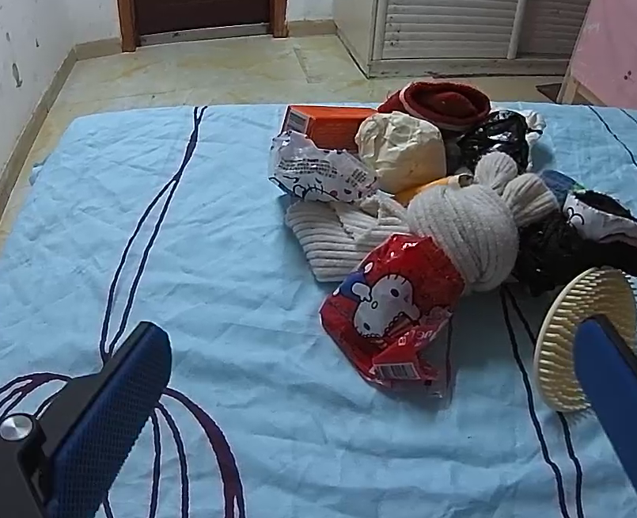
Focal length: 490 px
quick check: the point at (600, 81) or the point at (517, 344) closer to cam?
the point at (517, 344)

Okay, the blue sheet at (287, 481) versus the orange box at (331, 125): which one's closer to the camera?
the blue sheet

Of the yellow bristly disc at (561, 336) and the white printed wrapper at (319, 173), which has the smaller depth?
the yellow bristly disc

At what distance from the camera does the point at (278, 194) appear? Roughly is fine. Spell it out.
twelve inches

